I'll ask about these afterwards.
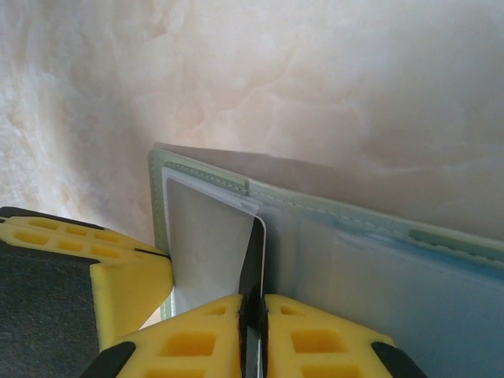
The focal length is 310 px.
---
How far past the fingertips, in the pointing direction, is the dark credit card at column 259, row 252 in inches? approximately 0.3in
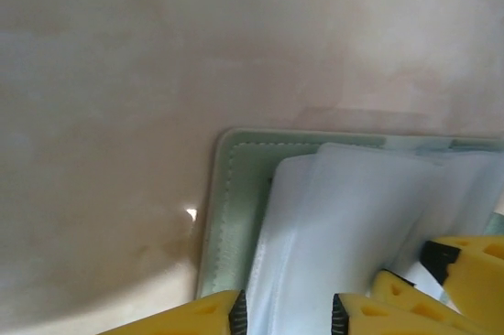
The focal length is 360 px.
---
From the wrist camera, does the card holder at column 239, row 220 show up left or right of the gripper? left
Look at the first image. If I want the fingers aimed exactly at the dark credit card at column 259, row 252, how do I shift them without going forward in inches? right 0.1in / up 0.6in
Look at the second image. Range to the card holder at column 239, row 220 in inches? approximately 4.0in
